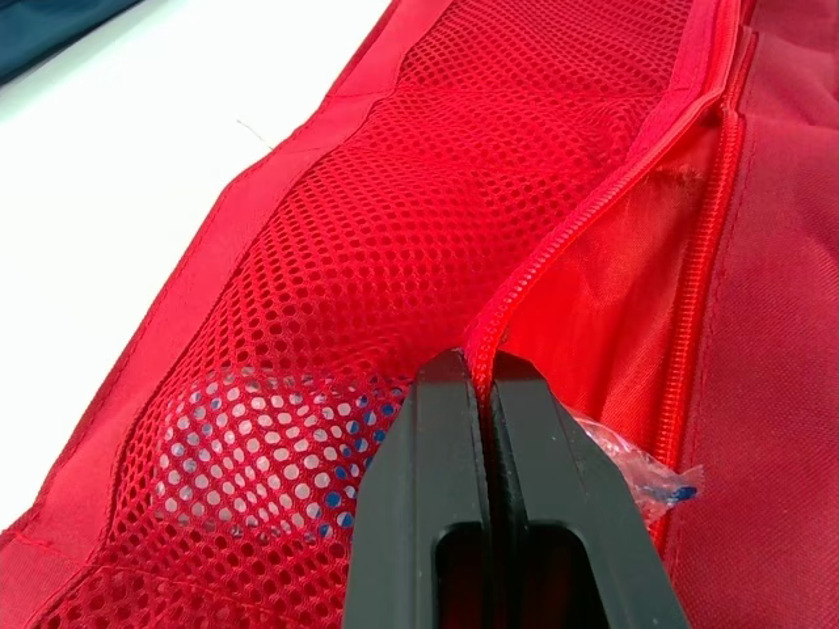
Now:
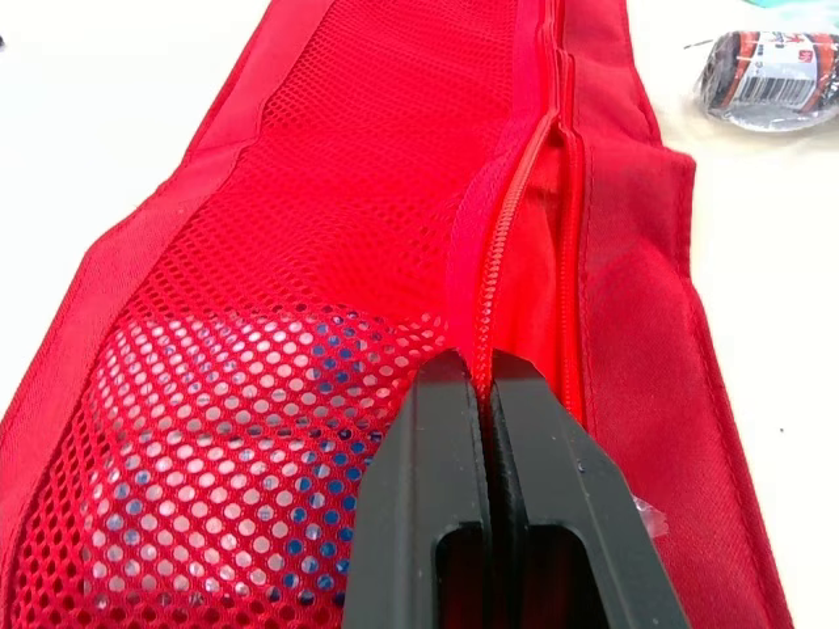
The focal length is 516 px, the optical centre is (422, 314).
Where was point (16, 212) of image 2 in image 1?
[245, 89]
